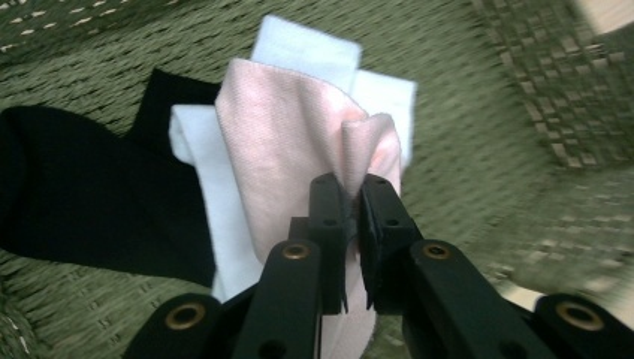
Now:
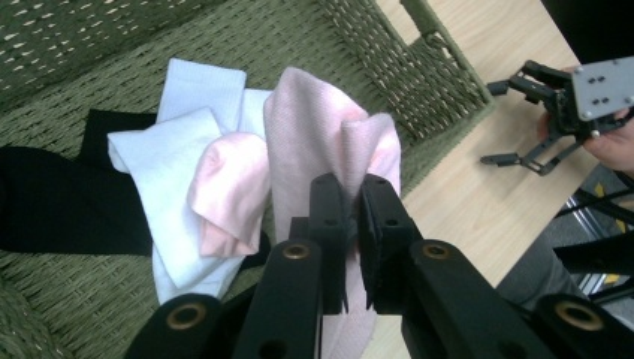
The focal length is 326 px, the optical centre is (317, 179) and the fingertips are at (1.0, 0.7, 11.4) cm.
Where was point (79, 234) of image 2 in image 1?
[116, 242]
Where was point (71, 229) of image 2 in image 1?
[105, 234]
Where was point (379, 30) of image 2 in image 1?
[554, 10]
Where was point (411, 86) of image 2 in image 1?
[588, 93]
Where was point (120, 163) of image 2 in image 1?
[183, 150]
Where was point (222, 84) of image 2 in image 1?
[328, 59]
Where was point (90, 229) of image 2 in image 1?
[131, 238]
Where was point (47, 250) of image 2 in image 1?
[69, 259]
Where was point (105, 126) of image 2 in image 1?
[171, 95]
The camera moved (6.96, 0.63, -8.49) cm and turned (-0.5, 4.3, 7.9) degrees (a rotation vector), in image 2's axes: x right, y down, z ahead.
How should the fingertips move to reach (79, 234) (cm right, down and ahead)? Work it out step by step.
Match in image 1: (116, 242)
Lens distortion: small
Corrected for the turn = (116, 242) rotated by (0.5, -4.3, -7.9) degrees = (92, 272)
Parallax in y = 272 - 234 = 38 px
Pixels from centre = 272 - 179 = 93 px
Depth = (focal length * move down - pixels from centre * move ahead) / parallax = (326 * 0.63 - 93 * (-8.49)) / 38 = (205.38 - (-789.57)) / 38 = 994.95 / 38 = 26.2 cm
Right of the camera ≈ -19.3 cm
Down from the camera ≈ 4.4 cm
Offset = (right, down, depth) - fingertips = (-19.3, 4.4, 26.2) - (1.0, 0.7, 11.4) = (-20.3, 3.7, 14.8) cm
Between the fingers? no
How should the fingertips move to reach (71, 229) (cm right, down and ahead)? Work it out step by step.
Match in image 1: (105, 234)
Lens distortion: small
Corrected for the turn = (105, 234) rotated by (0.5, -4.3, -7.9) degrees = (79, 266)
Parallax in y = 266 - 229 = 37 px
Pixels from centre = 266 - 179 = 87 px
Depth = (focal length * move down - pixels from centre * move ahead) / parallax = (326 * 0.63 - 87 * (-8.49)) / 37 = (205.38 - (-738.63)) / 37 = 944.01 / 37 = 25.5 cm
Right of the camera ≈ -19.5 cm
Down from the camera ≈ 3.9 cm
Offset = (right, down, depth) - fingertips = (-19.5, 3.9, 25.5) - (1.0, 0.7, 11.4) = (-20.5, 3.2, 14.1) cm
Between the fingers? no
